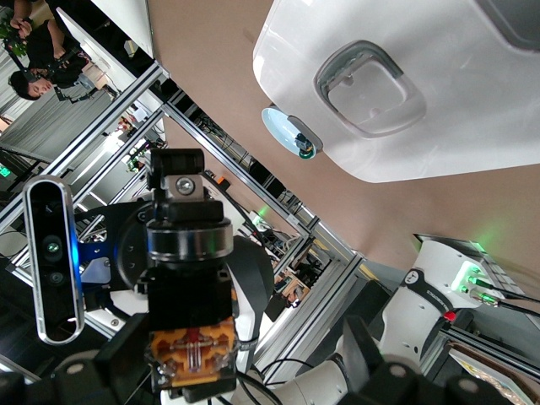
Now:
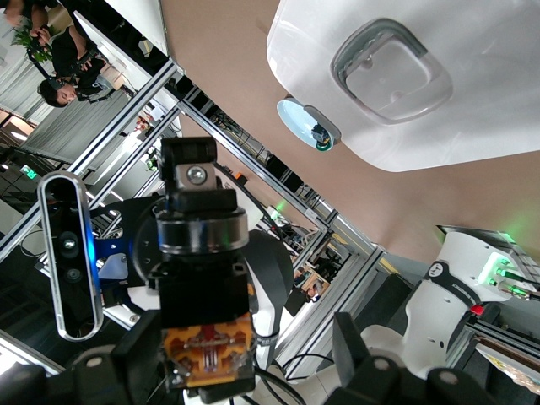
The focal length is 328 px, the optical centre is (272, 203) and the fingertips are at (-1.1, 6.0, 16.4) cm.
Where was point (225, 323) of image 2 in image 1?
[210, 327]
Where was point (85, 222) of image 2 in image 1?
[70, 226]
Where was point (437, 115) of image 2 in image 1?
[412, 131]
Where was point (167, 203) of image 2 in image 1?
[155, 212]
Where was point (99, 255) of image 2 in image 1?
[83, 259]
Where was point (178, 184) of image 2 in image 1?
[167, 194]
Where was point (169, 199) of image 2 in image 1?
[157, 208]
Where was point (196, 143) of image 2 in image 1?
[184, 155]
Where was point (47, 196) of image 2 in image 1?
[31, 200]
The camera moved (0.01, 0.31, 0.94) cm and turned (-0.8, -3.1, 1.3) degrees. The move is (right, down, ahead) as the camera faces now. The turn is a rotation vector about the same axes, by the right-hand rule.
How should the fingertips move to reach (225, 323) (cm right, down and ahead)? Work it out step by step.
In image 1: (210, 327)
Lens distortion: small
Corrected for the turn = (210, 327) rotated by (0.8, 3.1, -1.3) degrees = (231, 322)
Parallax in x = 231 - 225 = 6 px, too small to triangulate
Depth ≈ 13.4 cm
Right of the camera = (x - centre x) × depth / focal length = (225 - 272) × 13.4 / 328 = -1.9 cm
Down from the camera = (y - centre y) × depth / focal length = (323 - 203) × 13.4 / 328 = 4.9 cm
From the fingertips = (right, down, depth) - fingertips = (-1.9, 4.9, 13.4) - (-1.1, 6.0, 16.4) = (-0.8, -1.1, -3.0) cm
Is that point where the fingertips would close? maybe
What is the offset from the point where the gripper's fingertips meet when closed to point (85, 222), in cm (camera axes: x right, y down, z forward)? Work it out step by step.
In image 1: (70, 226)
Lens distortion: small
Corrected for the turn = (70, 226) rotated by (0.8, 3.1, -1.3) degrees = (94, 225)
Parallax in x = 94 - 85 = 9 px, too small to triangulate
Depth ≈ 22.7 cm
Right of the camera ≈ -13.1 cm
Down from the camera ≈ 1.3 cm
From the fingertips = (right, down, depth) - fingertips = (-13.1, 1.3, 22.7) - (-1.1, 6.0, 16.4) = (-12.0, -4.7, 6.3) cm
Is that point where the fingertips would close? no
